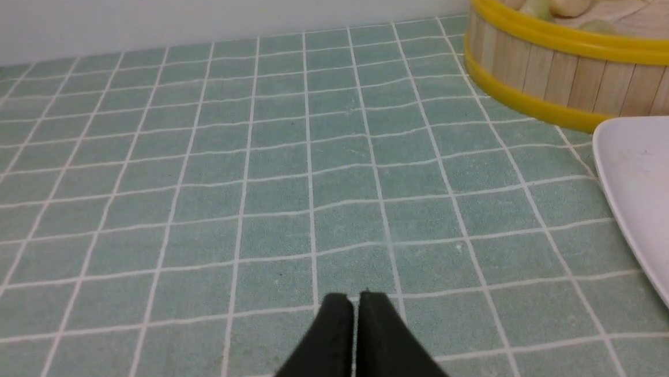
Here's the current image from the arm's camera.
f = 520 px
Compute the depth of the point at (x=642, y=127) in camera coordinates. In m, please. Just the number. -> 0.350
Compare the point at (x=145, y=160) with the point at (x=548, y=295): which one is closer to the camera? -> point at (x=548, y=295)
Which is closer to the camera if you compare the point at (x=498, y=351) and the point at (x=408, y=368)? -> point at (x=408, y=368)
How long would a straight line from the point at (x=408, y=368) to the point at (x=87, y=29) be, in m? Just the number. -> 0.567
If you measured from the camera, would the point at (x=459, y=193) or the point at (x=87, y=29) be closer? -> point at (x=459, y=193)
